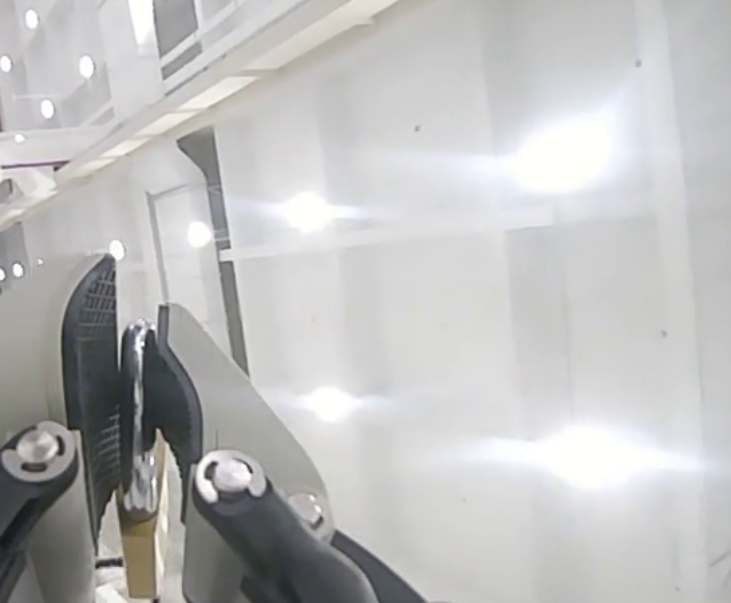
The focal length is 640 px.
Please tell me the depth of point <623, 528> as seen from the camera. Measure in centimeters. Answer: 743.7 cm
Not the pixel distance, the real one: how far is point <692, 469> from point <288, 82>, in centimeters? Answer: 599.3 cm
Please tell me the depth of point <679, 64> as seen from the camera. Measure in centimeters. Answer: 653.6 cm
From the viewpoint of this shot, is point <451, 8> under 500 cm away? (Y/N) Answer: N
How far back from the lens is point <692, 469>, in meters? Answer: 6.999 m
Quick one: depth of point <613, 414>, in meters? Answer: 7.413 m
